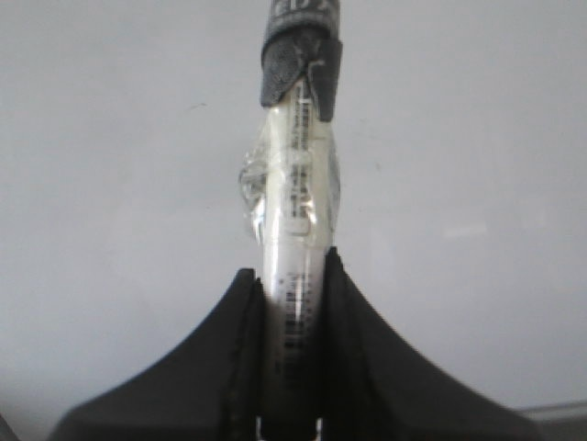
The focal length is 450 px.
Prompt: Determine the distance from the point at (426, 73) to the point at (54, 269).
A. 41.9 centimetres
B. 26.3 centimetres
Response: B.

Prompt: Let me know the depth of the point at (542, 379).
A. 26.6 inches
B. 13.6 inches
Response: B.

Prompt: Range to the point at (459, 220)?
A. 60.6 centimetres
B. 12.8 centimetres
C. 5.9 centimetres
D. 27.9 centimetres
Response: D.

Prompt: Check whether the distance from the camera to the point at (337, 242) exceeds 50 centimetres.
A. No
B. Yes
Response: A.

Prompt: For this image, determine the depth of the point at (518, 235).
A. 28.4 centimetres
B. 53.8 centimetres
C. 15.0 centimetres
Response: A.

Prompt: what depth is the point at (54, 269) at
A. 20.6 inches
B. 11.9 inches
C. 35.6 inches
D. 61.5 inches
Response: B.

